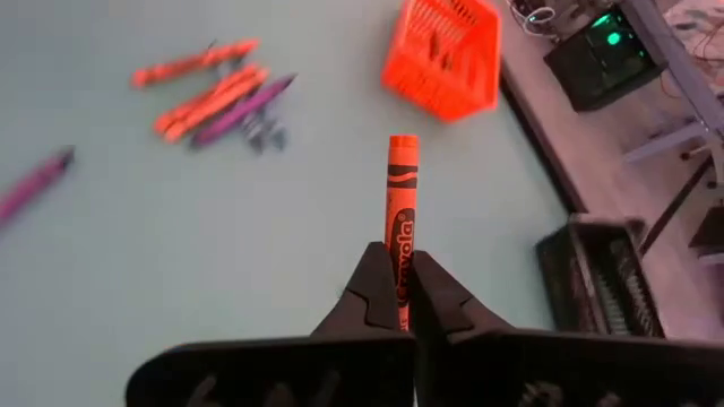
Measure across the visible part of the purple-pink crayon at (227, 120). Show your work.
Physical size: about 9.5 cm
Edges: (192, 146), (293, 75)
Apparent size = sqrt((293 - 192)^2 + (146 - 75)^2) = 123 px
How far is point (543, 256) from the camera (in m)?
0.393
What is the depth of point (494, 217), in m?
0.396
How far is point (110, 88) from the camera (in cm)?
23.6
